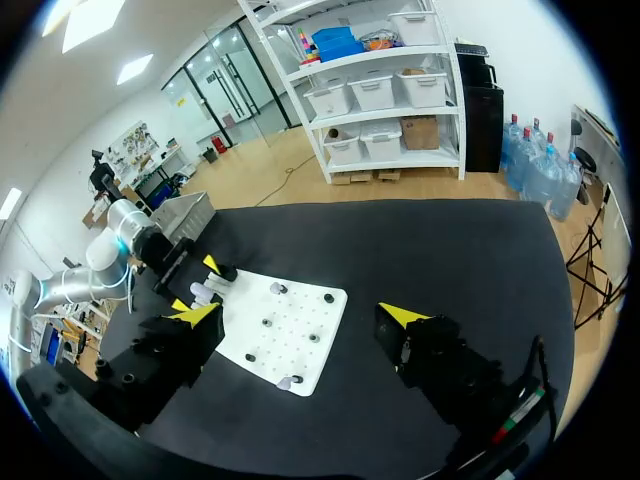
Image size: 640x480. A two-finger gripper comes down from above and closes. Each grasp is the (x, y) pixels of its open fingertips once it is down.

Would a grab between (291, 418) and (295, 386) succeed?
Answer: No

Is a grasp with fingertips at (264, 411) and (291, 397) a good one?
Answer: No

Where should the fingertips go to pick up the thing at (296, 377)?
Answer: [[284, 374], [304, 390]]

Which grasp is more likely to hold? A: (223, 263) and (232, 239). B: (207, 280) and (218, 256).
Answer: B

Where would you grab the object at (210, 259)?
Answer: [[215, 280], [224, 259]]

